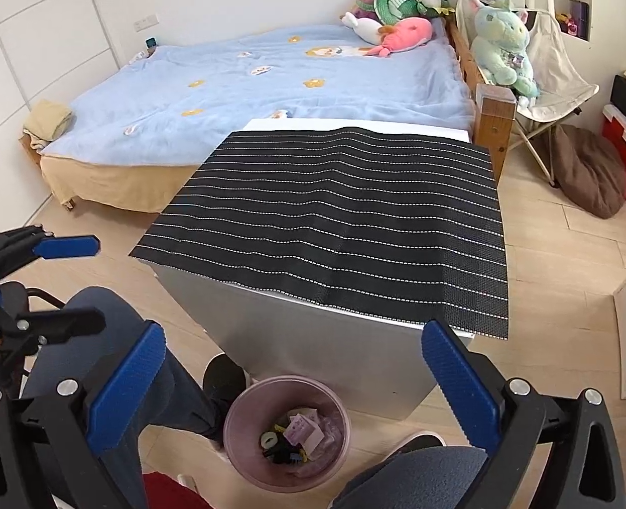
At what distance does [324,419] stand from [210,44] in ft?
6.19

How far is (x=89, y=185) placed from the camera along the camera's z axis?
3.295 ft

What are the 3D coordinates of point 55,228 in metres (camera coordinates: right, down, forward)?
(-1.433, -0.123, 1.286)

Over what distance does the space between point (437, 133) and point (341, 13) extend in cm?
130.3

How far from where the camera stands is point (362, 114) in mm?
556

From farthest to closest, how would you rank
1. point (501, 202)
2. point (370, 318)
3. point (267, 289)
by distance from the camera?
point (501, 202), point (267, 289), point (370, 318)

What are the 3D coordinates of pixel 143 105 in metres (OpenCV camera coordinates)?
(-0.674, -0.593, 0.997)

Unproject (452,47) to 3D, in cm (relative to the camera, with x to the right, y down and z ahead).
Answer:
(52.9, -73.8, 86.0)

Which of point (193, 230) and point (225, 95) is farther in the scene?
point (225, 95)

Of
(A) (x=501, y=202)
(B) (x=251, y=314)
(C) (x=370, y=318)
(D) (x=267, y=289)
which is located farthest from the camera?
(A) (x=501, y=202)

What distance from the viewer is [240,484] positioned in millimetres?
546

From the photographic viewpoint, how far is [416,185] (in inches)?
13.80

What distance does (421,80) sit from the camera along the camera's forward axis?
718 mm

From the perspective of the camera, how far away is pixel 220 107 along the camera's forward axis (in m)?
0.77

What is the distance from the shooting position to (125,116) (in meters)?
0.95

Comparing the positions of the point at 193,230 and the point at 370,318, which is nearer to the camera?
the point at 370,318

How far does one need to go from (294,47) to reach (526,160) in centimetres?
114.4

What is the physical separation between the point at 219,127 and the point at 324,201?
0.47 metres

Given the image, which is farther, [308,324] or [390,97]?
[390,97]

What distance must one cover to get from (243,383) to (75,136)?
1190 millimetres

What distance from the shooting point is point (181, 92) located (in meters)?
0.98

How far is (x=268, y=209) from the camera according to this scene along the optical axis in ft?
1.19

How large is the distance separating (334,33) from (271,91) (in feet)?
2.28
